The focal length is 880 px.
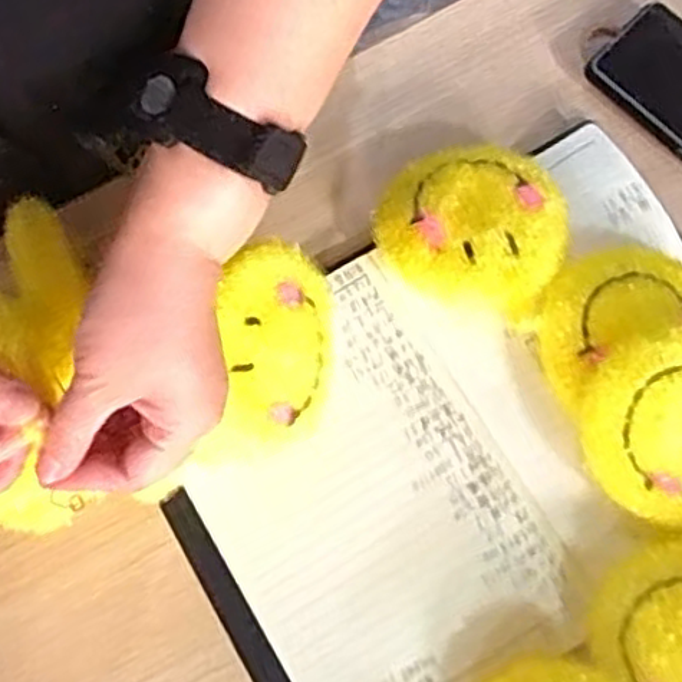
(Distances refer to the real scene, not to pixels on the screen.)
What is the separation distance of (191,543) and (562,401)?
23.0 centimetres

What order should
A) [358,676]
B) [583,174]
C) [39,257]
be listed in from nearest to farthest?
[39,257] < [358,676] < [583,174]

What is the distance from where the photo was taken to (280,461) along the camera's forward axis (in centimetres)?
54.5

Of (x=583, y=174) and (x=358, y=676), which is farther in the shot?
(x=583, y=174)

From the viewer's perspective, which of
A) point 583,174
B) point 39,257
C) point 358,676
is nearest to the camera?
point 39,257

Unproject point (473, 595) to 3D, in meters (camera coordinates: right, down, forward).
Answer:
(0.072, 0.141, 0.530)

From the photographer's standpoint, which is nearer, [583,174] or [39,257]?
[39,257]

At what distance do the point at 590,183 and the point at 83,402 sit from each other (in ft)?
1.207

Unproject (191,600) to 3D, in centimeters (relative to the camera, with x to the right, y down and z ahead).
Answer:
(-8.8, 14.9, 52.6)

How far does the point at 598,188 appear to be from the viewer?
57.6 cm

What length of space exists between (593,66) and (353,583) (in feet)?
1.214

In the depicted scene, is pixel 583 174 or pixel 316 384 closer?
pixel 316 384

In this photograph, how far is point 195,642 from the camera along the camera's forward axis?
1.718 ft

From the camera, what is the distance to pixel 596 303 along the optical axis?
0.524 m

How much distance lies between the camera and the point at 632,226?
1.878 ft

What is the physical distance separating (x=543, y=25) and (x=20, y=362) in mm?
431

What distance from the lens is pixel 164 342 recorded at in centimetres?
34.6

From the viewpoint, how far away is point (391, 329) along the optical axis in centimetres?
55.4

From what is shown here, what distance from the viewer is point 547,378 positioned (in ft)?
1.772

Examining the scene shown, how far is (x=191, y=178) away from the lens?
0.329 m

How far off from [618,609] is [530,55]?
0.353 meters

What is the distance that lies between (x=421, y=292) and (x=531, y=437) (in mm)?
106

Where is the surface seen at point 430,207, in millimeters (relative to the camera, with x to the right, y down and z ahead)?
(53, -81, 538)
